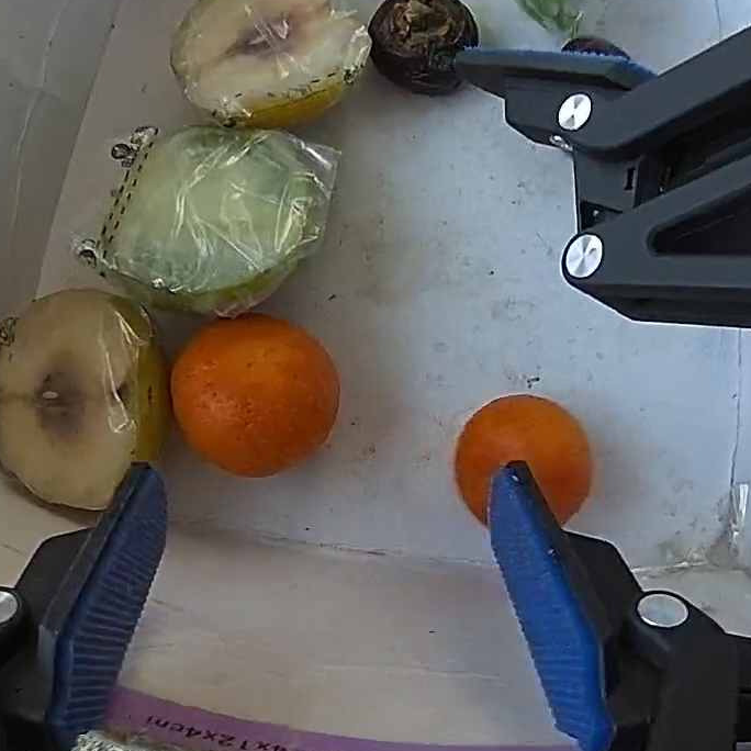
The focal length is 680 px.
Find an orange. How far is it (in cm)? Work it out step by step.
Position in the image: (254, 387)
Edges: (196, 335), (312, 451)
Size in pixels = sqrt((312 - 196)^2 + (451 - 335)^2) = 164 px
Actual size: about 4.2 cm
Distance = focal length * actual size / size in pixels = 680 * 4.2 / 164 = 17.4 cm
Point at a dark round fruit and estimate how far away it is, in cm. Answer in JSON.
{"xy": [418, 30], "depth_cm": 20.2}
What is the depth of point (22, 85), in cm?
19.5
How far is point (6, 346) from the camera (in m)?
0.19
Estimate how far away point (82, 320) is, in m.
0.18
